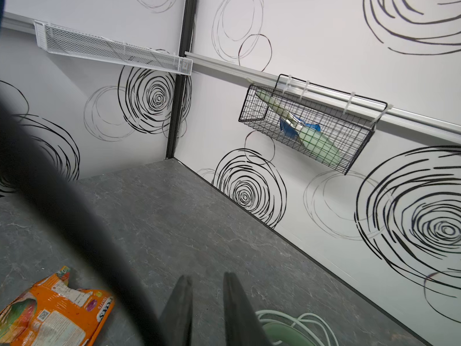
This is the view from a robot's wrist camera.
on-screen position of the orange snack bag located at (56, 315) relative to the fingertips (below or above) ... below
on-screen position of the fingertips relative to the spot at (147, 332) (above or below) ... above
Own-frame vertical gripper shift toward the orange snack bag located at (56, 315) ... down
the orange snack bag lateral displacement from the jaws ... left: 23 centimetres
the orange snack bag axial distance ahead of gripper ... 11 centimetres
